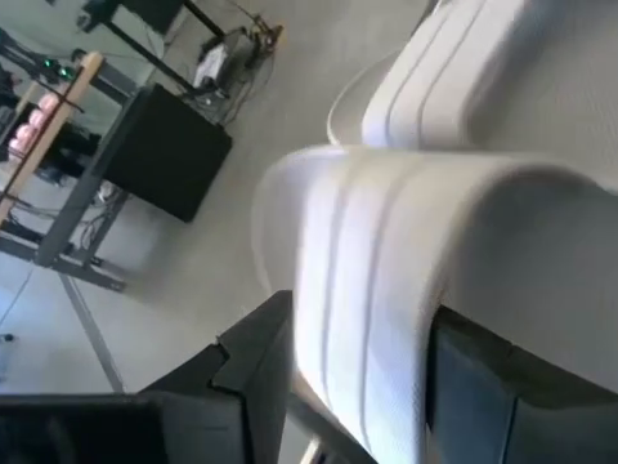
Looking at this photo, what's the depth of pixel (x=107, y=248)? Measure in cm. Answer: 315.7 centimetres
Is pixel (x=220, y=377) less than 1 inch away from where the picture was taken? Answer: No
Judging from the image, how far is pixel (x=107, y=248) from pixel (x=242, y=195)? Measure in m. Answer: 1.495 metres
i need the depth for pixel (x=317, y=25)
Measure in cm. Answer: 258.6 centimetres
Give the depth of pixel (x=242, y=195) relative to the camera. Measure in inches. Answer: 89.7 inches
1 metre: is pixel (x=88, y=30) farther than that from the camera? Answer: Yes
